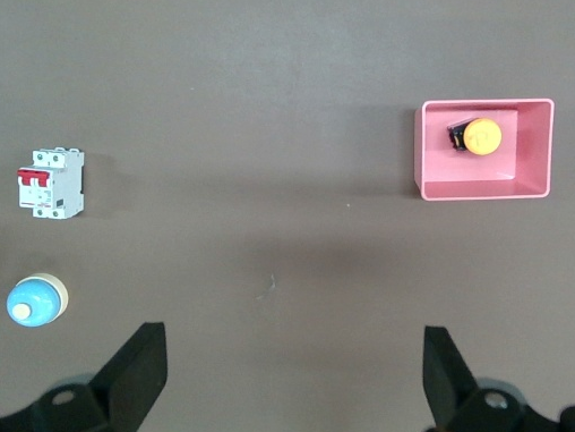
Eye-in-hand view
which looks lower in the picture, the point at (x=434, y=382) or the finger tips The point at (x=434, y=382).
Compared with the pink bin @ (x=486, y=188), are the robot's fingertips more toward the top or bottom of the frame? Bottom.
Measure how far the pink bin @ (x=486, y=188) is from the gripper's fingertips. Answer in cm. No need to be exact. Around 41 centimetres.
